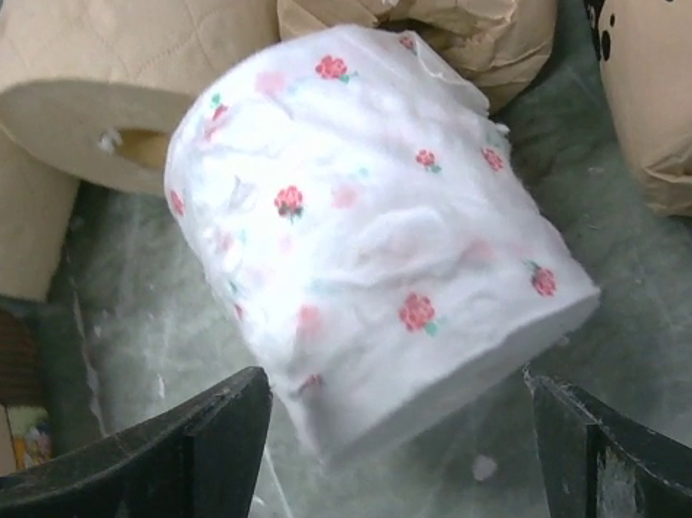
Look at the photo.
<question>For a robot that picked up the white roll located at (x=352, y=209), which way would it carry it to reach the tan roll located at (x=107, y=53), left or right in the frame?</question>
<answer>left</answer>
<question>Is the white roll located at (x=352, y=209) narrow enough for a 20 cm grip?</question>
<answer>yep</answer>
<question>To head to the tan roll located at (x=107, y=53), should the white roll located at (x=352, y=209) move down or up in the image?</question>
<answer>up</answer>
